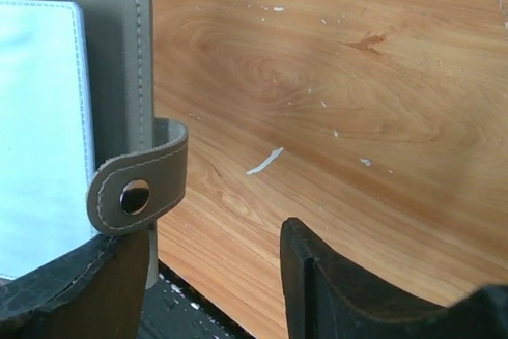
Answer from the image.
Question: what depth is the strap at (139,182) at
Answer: The strap at (139,182) sits about 11.9 centimeters away.

